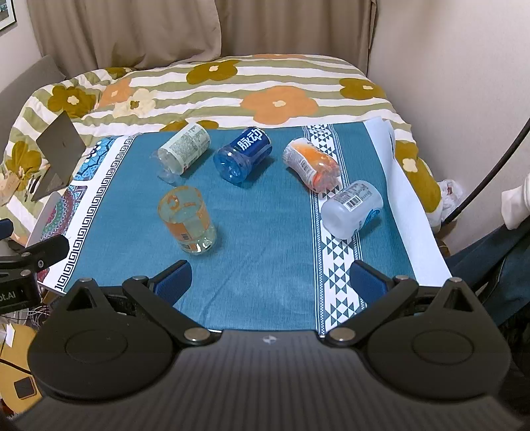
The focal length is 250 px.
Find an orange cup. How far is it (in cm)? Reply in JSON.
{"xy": [311, 166], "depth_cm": 36.3}
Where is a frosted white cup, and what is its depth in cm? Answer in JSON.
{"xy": [351, 209], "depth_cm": 30.6}
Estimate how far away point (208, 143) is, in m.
0.45
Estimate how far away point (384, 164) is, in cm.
41.8
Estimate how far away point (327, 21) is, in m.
1.15
